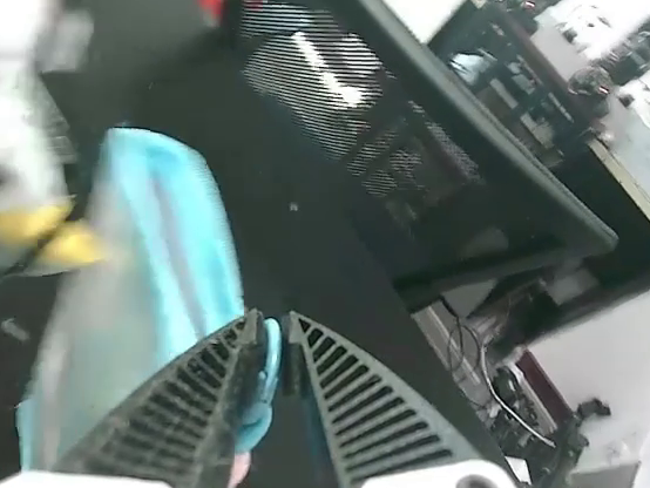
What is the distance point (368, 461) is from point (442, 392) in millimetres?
457

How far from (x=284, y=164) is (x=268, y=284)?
0.510 feet

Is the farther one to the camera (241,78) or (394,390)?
(241,78)

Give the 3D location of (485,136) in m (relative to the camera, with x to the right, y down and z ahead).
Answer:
(0.141, -0.095, 0.471)

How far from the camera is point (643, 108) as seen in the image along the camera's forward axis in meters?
1.56

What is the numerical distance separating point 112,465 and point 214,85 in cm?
53.9

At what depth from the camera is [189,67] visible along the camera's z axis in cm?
56.5

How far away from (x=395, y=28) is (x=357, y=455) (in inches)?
17.82

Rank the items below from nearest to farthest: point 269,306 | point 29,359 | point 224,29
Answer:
point 29,359, point 269,306, point 224,29

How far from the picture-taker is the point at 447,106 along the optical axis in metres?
0.48

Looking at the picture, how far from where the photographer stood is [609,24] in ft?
5.13

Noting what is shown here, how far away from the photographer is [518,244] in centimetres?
52.9

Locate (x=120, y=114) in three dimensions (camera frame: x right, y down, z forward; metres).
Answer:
(-0.186, -0.118, 0.479)

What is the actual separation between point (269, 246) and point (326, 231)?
0.08 m

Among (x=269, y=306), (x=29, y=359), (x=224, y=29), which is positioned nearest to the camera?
(x=29, y=359)

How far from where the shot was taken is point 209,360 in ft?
0.37

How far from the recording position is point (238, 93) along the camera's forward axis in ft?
1.93

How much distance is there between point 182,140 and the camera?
503 mm

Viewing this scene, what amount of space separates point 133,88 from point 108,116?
50 mm

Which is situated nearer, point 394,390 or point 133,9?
point 394,390

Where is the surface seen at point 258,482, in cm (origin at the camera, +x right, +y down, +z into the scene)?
(-4.6, 16.6, 37.4)

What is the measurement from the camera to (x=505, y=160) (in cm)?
47.3
